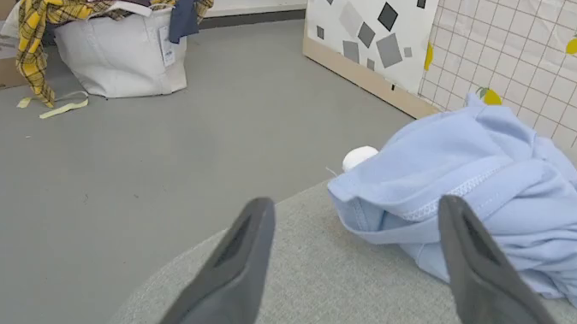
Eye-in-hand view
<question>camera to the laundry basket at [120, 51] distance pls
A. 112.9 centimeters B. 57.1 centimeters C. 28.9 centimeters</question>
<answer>A</answer>
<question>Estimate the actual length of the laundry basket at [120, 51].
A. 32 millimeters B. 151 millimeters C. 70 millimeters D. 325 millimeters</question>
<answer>D</answer>
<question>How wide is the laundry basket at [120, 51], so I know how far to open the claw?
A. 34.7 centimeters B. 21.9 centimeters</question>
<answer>B</answer>
